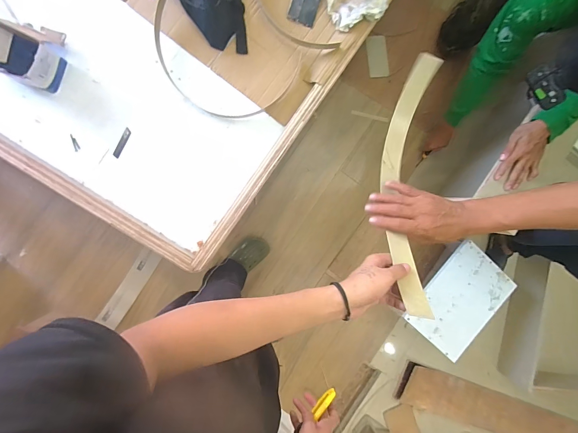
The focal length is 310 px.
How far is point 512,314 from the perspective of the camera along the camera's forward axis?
1.409m

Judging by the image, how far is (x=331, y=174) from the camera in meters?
1.282

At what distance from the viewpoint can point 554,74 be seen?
69.2 cm

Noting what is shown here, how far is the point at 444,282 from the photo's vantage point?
47.35 inches

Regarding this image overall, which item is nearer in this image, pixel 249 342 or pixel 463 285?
pixel 249 342

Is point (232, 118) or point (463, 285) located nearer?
point (232, 118)

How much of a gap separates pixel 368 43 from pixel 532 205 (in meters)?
1.105

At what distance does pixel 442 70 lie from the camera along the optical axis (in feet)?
4.416

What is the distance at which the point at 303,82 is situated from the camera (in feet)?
2.809

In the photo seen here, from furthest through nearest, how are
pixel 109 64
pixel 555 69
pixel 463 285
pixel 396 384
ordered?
1. pixel 396 384
2. pixel 463 285
3. pixel 109 64
4. pixel 555 69

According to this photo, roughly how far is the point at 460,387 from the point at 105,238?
1629 millimetres

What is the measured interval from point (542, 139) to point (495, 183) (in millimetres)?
157

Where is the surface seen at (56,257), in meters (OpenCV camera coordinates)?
(-0.882, 0.155, 1.181)

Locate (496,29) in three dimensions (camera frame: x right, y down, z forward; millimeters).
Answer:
(597, -538, 898)

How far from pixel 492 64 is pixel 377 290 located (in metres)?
0.943

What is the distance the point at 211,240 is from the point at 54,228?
753mm

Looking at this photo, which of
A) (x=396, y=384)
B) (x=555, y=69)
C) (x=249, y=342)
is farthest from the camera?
(x=396, y=384)

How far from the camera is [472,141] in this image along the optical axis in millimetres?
1317

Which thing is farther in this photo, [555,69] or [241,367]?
[555,69]

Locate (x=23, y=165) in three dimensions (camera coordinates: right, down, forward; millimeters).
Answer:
(-636, -122, 745)

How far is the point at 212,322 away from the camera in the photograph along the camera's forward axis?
13.42 inches

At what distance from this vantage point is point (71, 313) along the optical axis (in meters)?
1.164

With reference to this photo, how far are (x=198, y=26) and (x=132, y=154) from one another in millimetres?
379
